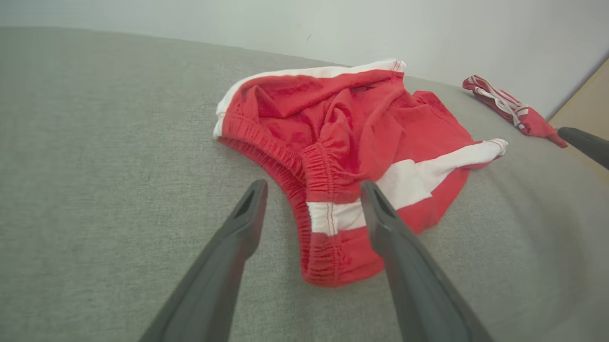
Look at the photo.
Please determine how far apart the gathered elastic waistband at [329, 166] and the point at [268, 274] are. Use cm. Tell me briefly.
Roughly 7.4 centimeters in a straight line.
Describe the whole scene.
A rumpled red garment with white bands and a gathered, ribbed edge lies on a plain grey surface. Two dark gripper fingers reach in from the bottom, and a smaller bundle of red and white fabric lies near the back right. A pale wall runs behind the surface, and part of another dark object pokes in at the right edge.
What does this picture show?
A crumpled red and white piece of clothing lies on a grey surface in front of a gripper's two dark fingers, with a smaller red and white item farther back.
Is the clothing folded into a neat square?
No, it's crumpled.
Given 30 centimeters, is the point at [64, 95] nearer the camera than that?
Yes.
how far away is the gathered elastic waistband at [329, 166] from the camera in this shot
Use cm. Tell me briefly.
13.4 centimeters from the camera.
